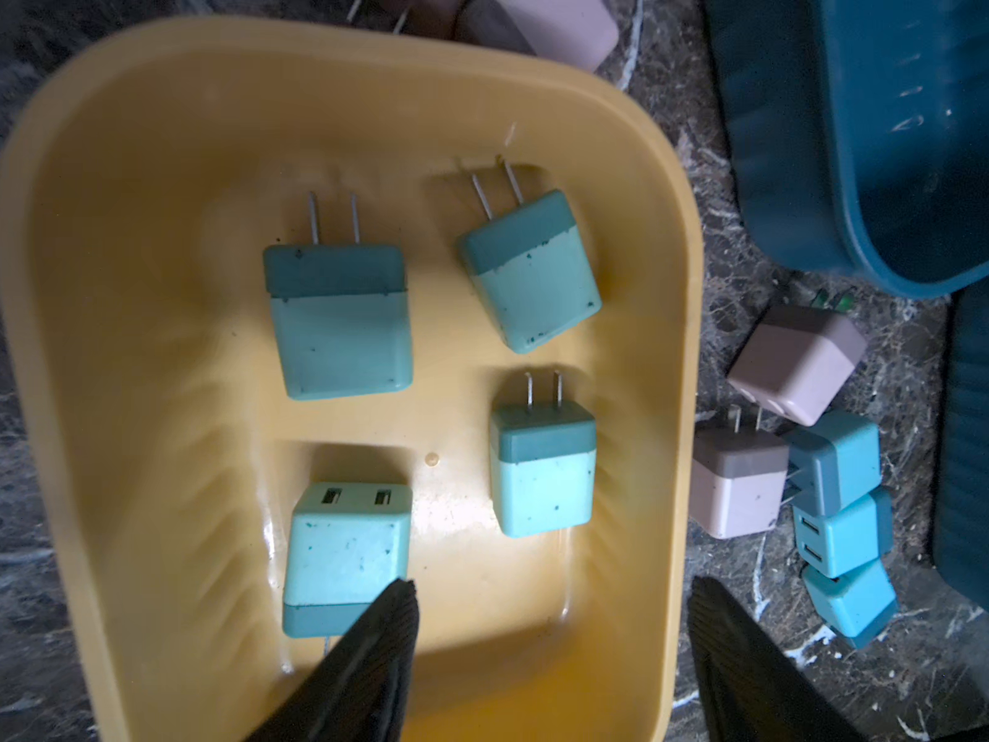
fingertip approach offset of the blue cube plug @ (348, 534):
44 millimetres.
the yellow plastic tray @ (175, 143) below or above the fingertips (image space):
Above.
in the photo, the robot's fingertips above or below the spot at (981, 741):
Above.
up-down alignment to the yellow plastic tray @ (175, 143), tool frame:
87 millimetres up.
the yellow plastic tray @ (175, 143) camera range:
111 millimetres.
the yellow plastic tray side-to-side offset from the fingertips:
100 millimetres left.
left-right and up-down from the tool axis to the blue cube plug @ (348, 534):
71 millimetres left, 29 millimetres down.
